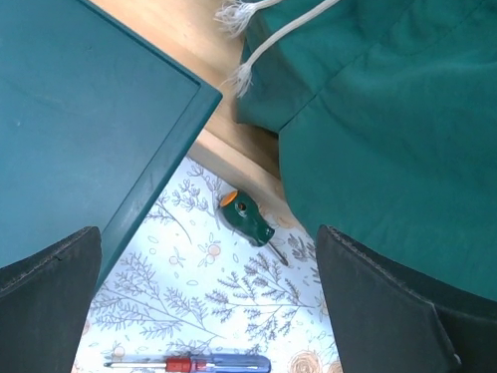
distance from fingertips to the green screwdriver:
232 mm
